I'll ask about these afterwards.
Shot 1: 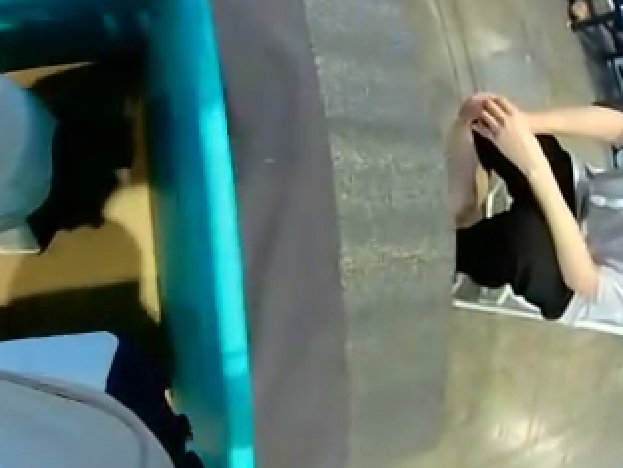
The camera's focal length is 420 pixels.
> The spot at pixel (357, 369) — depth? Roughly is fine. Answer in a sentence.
The camera's distance to the spot at pixel (357, 369) comes out to 319 mm.
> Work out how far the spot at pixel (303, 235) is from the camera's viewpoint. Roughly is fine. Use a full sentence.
From the lens, the spot at pixel (303, 235) is about 301 mm away.
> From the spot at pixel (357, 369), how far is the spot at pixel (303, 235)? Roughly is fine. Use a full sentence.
The direct distance between the spot at pixel (357, 369) and the spot at pixel (303, 235) works out to 113 mm.
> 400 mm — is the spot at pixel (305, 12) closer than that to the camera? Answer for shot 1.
Yes.
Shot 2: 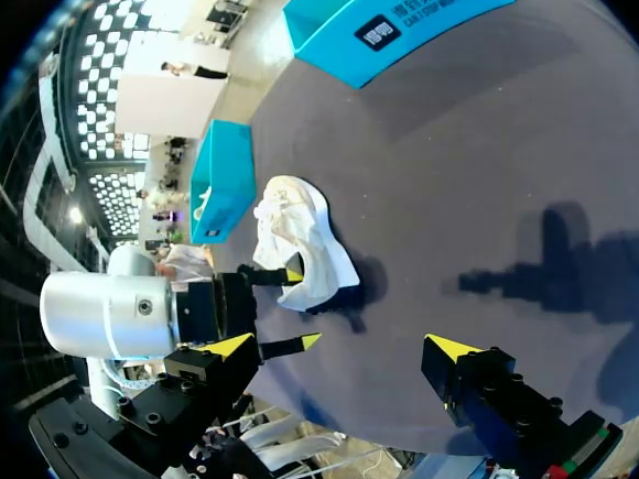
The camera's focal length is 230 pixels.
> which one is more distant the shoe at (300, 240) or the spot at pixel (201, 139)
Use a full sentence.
Measured from the camera, the farther of the shoe at (300, 240) and the spot at pixel (201, 139) is the spot at pixel (201, 139).
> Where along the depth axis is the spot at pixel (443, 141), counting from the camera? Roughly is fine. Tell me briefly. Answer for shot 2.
The depth of the spot at pixel (443, 141) is 248 mm.
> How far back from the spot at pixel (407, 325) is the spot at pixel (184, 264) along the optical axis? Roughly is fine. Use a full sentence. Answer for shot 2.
Compared with the spot at pixel (407, 325), the spot at pixel (184, 264) is farther from the lens by 1275 mm.
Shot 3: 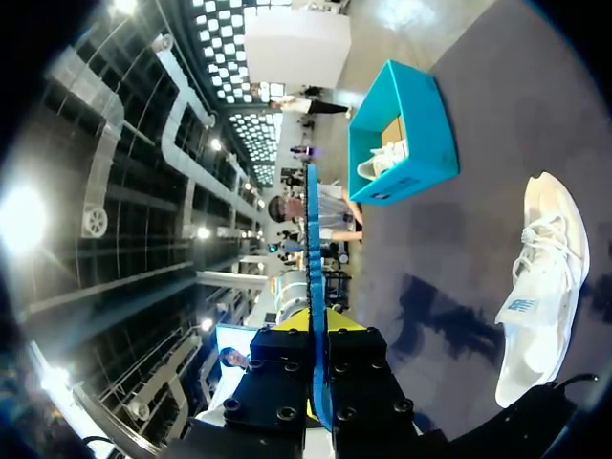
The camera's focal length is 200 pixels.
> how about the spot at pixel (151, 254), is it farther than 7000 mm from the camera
No.
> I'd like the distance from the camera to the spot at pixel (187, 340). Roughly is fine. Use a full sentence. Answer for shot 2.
From where the picture was taken, the spot at pixel (187, 340) is about 203 mm away.
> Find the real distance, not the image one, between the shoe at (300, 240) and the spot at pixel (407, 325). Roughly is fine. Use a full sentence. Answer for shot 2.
The distance from the shoe at (300, 240) to the spot at pixel (407, 325) is 199 mm.
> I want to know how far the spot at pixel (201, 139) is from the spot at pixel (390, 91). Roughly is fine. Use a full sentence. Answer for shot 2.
From the spot at pixel (201, 139) to the spot at pixel (390, 91) it is 7142 mm.
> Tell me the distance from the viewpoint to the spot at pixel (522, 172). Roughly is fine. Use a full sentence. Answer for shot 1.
In camera coordinates, the spot at pixel (522, 172) has a depth of 755 mm.
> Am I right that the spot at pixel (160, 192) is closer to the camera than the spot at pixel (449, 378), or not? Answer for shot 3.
No.
